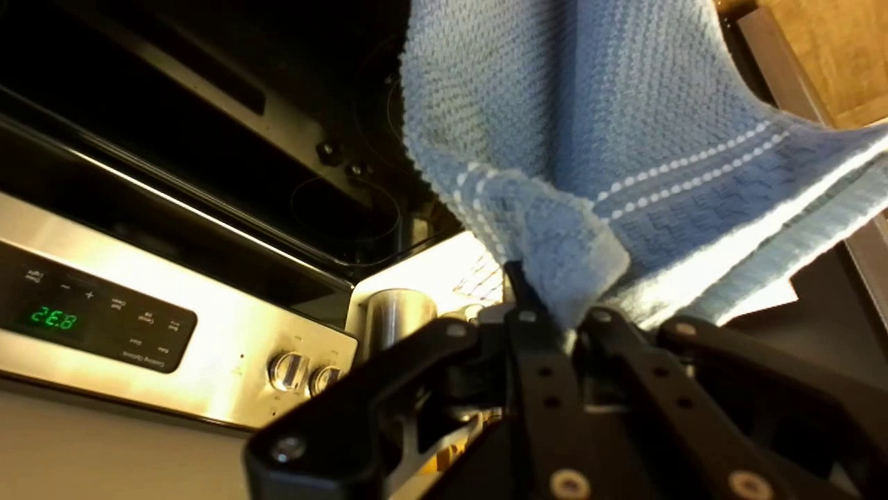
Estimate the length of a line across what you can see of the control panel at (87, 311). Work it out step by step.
True size ≈ 7.5 cm
Opposite edges: (74, 348), (100, 278)
Apparent size = √((100 - 74)² + (348 - 278)²) = 75 px
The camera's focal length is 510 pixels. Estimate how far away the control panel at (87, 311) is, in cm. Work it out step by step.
Distance = focal length · true size / apparent size = 510 · 7.5 / 75 = 51.0 cm
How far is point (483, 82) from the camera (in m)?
0.174
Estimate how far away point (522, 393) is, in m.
0.092
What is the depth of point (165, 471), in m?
0.615
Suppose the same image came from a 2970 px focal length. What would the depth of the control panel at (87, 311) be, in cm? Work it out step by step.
Distance = focal length · true size / apparent size = 2970 · 7.5 / 75 = 297.0 cm
